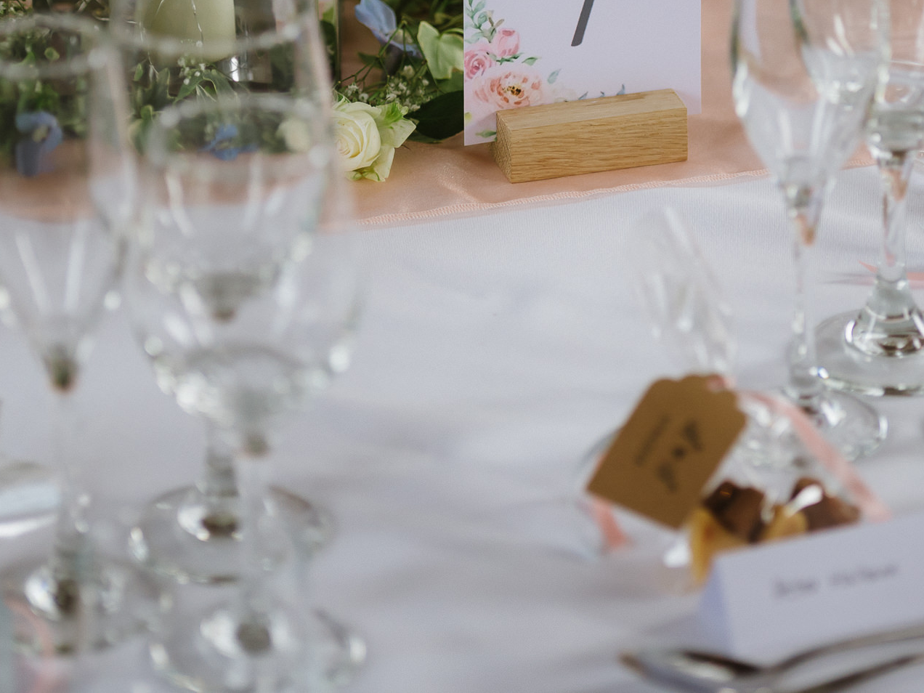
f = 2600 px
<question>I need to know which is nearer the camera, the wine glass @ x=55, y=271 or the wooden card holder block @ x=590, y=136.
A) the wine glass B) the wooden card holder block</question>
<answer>A</answer>
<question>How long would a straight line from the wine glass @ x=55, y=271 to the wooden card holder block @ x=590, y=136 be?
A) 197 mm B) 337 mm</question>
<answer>B</answer>
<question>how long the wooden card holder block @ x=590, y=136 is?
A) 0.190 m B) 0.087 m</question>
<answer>B</answer>
